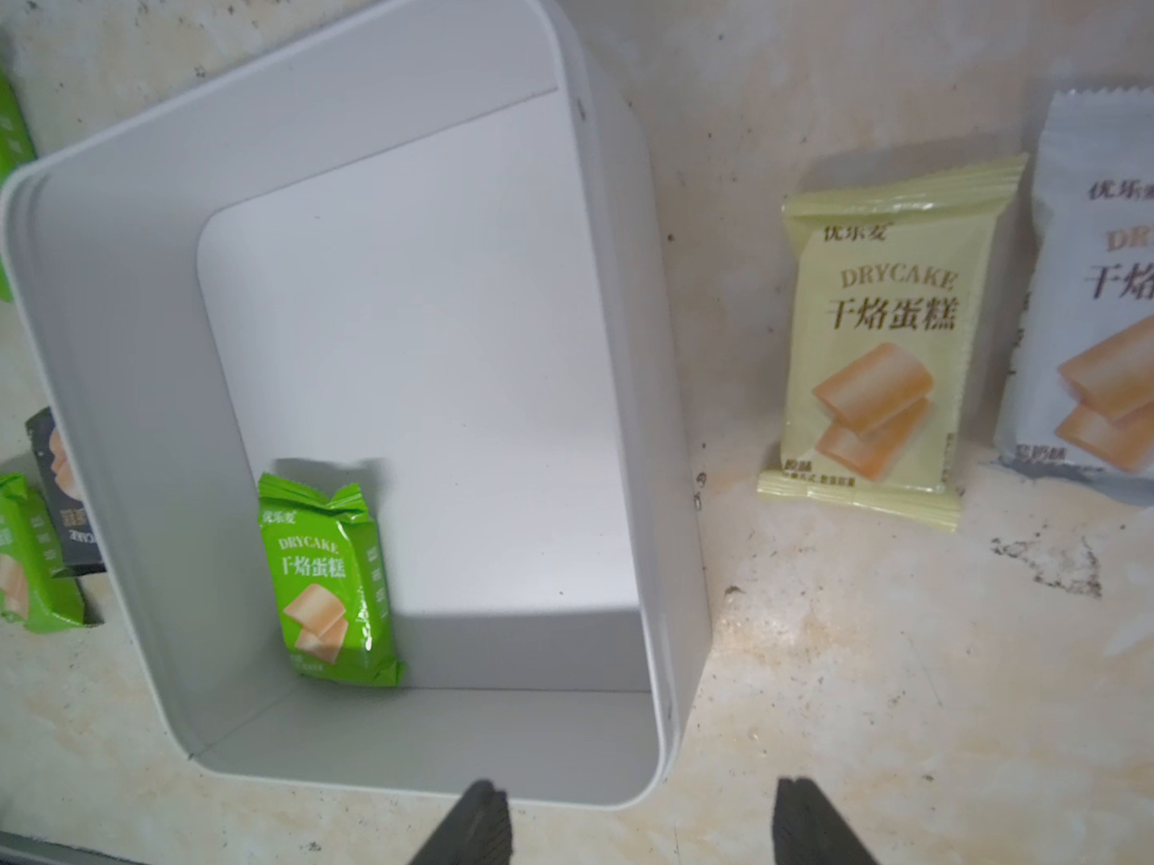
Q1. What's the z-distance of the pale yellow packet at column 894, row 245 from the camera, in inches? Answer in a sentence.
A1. The depth of the pale yellow packet at column 894, row 245 is 5.3 inches.

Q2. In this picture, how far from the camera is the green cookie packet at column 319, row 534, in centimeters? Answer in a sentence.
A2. From where the picture was taken, the green cookie packet at column 319, row 534 is about 19.9 centimeters away.

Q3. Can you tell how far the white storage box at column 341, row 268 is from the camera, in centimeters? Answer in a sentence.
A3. The distance between the lens and the white storage box at column 341, row 268 is 19.0 centimeters.

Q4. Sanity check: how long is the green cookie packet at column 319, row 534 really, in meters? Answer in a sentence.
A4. End to end, the green cookie packet at column 319, row 534 spans about 0.072 meters.

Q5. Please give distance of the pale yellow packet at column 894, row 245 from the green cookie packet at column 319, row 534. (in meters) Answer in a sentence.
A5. The Euclidean distance from the pale yellow packet at column 894, row 245 to the green cookie packet at column 319, row 534 measures 0.206 meters.

